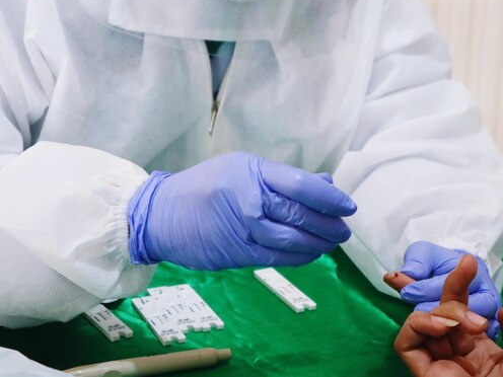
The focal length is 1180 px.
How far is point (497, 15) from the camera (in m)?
1.46
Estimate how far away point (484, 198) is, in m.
1.03
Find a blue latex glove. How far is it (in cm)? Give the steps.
Position in the image: (237, 216)
Edge pixels: (128, 218), (355, 210)
Apparent span = sqrt((355 - 128)^2 + (218 - 210)^2) = 227 px
Actual span: about 16.6 cm
Distance = focal length * actual span / apparent span = 1180 * 16.6 / 227 = 86.3 cm
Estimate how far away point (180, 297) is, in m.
0.98
